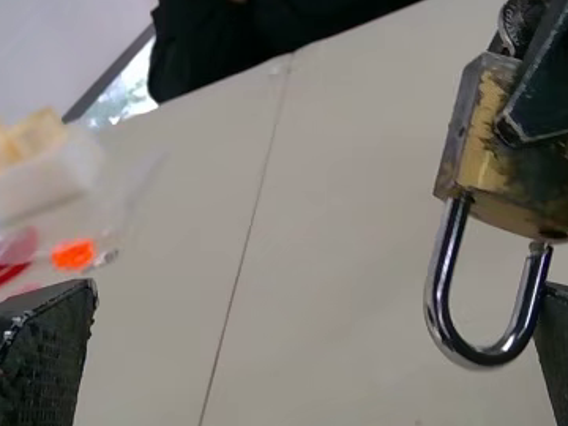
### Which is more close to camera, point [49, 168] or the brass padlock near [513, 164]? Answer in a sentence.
Measured from the camera, the closer of point [49, 168] and the brass padlock near [513, 164] is the brass padlock near [513, 164].

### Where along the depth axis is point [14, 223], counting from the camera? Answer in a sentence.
The camera sees point [14, 223] at a depth of 24.0 inches.

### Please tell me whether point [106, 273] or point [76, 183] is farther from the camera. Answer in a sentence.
As for point [106, 273] and point [76, 183], the farther away is point [76, 183].

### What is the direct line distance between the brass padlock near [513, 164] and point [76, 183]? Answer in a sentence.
Measured point to point, the brass padlock near [513, 164] and point [76, 183] are 21.7 inches apart.

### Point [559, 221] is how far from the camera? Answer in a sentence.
Seen from the camera, point [559, 221] lies at a depth of 3.8 inches.

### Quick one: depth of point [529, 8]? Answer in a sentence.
From where the picture was taken, point [529, 8] is about 4.2 inches away.

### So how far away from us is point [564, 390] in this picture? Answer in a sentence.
In this image, the depth of point [564, 390] is roughly 3.6 inches.

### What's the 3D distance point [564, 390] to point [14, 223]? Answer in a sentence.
Point [564, 390] and point [14, 223] sit about 23.8 inches from each other.

